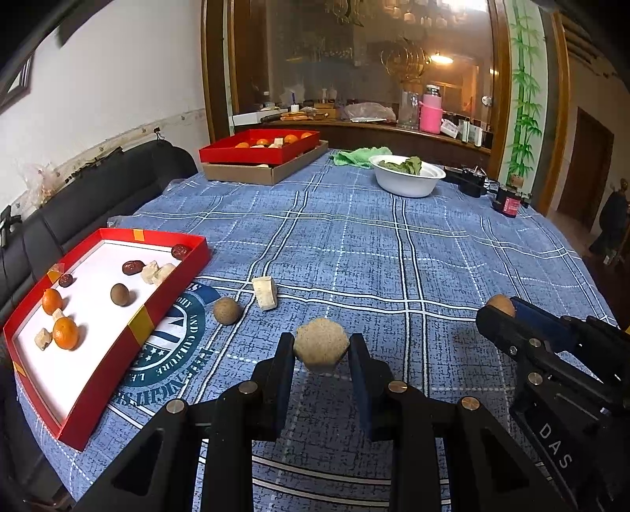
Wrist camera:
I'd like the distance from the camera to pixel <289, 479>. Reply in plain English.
From the viewpoint of this photo, pixel <289, 479> is 10.5 cm away.
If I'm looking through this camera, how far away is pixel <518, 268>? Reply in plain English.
The distance from the camera to pixel <518, 268> is 24.9 cm.
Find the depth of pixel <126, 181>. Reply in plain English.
Measured from the camera, pixel <126, 181> is 86.3 cm away.
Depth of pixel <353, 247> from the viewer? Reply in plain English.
Seen from the camera, pixel <353, 247> lies at a depth of 28.4 cm.
